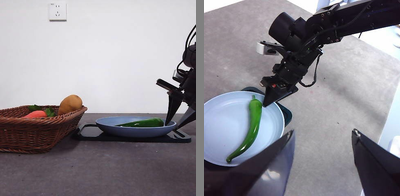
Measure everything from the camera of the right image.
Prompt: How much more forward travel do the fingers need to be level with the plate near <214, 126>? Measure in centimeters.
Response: 28.2 cm along the approach axis.

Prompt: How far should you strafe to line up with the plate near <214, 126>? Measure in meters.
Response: Something like 0.257 m to the left.

